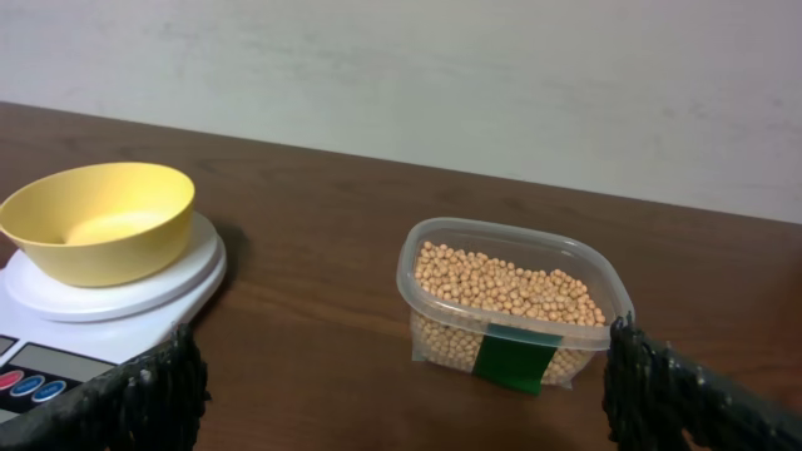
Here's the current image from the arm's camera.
- In this wrist-cam shot, is the green label @ column 514, row 358 on the left or the right side of the fingers? Answer in JSON.
- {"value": "right"}
- In this wrist-cam shot, is the pale yellow bowl @ column 102, row 219 on the left or the right side of the fingers? Answer in JSON.
- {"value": "left"}
- In this wrist-cam shot, is the white scale @ column 75, row 328 on the left or the right side of the fingers? Answer in JSON.
- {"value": "left"}
- how far ahead of the gripper tips is the white scale @ column 75, row 328 along its axis
(Unit: mm) Answer in JSON.
- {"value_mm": 134}
